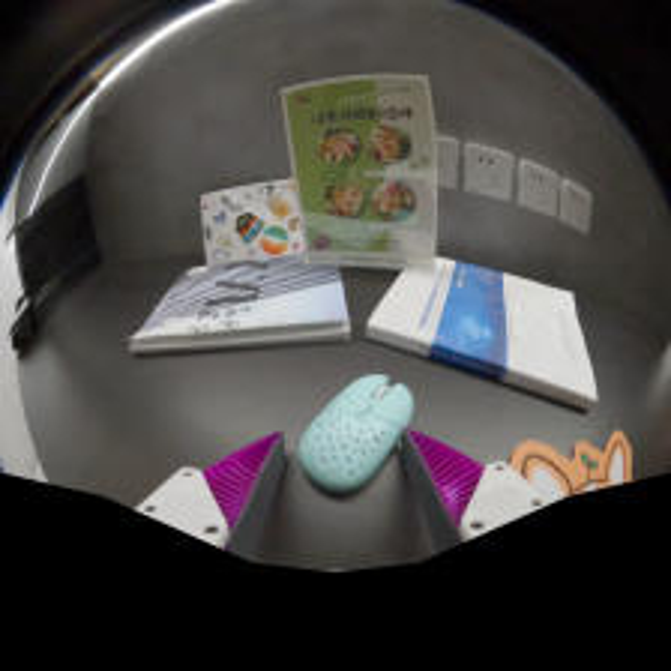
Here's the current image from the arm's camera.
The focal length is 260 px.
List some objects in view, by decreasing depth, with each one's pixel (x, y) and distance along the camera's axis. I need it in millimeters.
gray and white book: [283, 301], 340 mm
white wall socket: [447, 151], 311 mm
white wall socket: [489, 172], 310 mm
green menu sign: [363, 163], 306 mm
light blue computer mouse: [351, 438], 161 mm
white wall socket: [187, 504], 69 mm

